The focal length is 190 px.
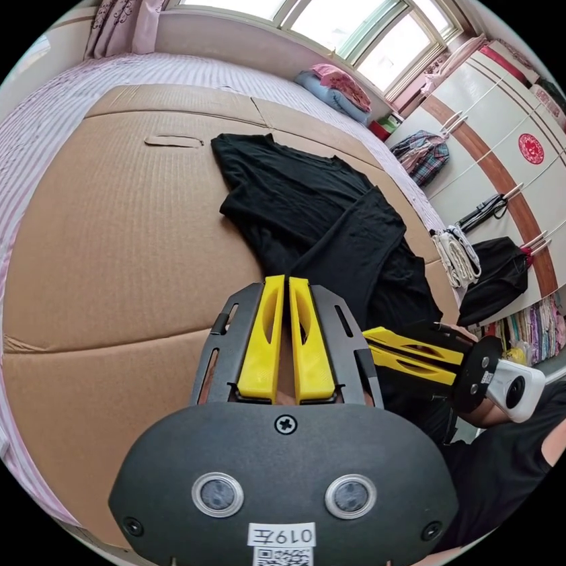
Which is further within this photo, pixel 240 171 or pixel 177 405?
pixel 240 171

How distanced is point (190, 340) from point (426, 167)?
329.0cm

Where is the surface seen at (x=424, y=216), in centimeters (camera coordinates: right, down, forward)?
(116.1, -53.8, 123.2)

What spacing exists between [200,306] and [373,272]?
0.391 metres

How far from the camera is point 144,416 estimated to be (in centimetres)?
15.5

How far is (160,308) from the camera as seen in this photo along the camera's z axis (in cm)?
22.1

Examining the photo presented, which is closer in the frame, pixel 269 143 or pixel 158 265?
pixel 158 265

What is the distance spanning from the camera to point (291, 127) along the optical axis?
26.72 inches

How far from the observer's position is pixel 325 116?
114.7 cm

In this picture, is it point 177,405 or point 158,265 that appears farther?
point 158,265

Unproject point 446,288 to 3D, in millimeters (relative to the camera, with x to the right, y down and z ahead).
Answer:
(855, 31, 772)

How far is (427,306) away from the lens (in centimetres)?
54.5

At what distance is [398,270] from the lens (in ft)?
1.725

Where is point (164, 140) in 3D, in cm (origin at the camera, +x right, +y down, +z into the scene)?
(-29.9, -35.7, 33.5)

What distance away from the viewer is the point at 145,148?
0.991 feet

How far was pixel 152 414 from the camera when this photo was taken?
0.162 m

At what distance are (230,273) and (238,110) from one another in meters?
0.734

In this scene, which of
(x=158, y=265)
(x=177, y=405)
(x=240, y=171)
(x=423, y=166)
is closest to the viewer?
(x=177, y=405)

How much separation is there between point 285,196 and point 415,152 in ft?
9.859

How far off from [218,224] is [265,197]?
134 millimetres

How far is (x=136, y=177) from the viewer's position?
27.0cm

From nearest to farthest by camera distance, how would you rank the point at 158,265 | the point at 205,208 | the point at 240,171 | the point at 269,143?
the point at 158,265 < the point at 205,208 < the point at 240,171 < the point at 269,143

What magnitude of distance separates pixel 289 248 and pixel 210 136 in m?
0.415
